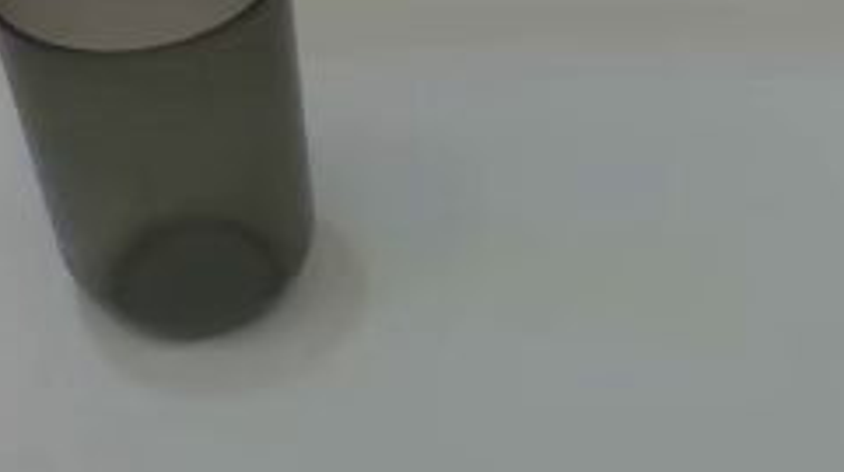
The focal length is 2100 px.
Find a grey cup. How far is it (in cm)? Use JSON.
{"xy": [197, 43], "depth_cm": 46.1}
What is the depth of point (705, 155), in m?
0.575
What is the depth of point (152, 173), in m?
0.481
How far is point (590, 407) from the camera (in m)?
0.508
